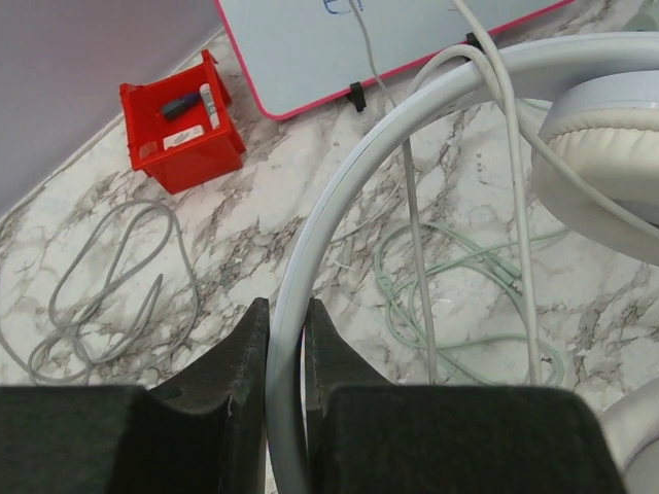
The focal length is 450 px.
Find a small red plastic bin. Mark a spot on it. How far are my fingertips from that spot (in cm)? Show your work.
Where the fingertips would meet: at (290, 308), depth: about 14.9 cm
Small red plastic bin: at (184, 165), depth: about 52.7 cm
Forward = object depth - fingertip depth = 52.7 - 14.9 = 37.8 cm
Right of the fingertips: about -14.4 cm
Down from the fingertips: about -12.2 cm
Distance = sqrt(forward^2 + right^2 + down^2) = sqrt(37.8^2 + (-14.4)^2 + (-12.2)^2) = 42.2 cm
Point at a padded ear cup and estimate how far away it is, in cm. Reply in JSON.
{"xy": [658, 156], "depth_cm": 11.0}
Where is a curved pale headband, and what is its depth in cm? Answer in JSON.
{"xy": [552, 64], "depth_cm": 12.2}
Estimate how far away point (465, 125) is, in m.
0.524
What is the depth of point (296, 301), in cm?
11.4
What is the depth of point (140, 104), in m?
0.578
